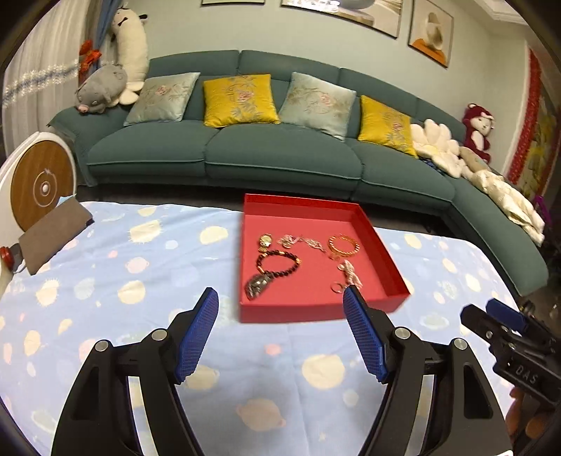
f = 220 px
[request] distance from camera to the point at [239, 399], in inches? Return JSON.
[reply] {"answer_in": 7.2}
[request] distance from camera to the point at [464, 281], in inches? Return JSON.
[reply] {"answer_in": 14.8}
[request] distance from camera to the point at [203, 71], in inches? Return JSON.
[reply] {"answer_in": 43.0}
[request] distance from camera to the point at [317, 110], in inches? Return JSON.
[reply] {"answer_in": 43.2}
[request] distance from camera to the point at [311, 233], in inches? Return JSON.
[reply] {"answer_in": 16.7}
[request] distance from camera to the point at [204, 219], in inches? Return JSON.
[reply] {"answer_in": 16.0}
